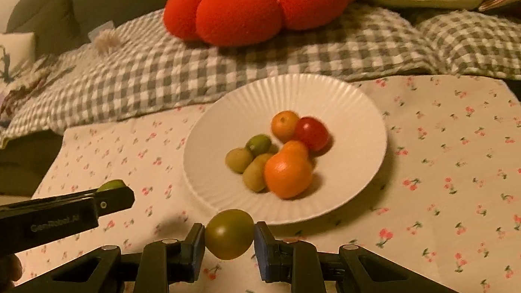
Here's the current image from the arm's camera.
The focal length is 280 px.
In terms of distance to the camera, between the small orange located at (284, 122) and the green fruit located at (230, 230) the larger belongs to the small orange.
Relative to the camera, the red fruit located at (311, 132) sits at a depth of 26.7 cm.
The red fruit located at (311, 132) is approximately 3.8 cm in width.
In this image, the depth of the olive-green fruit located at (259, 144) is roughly 29.0 cm.
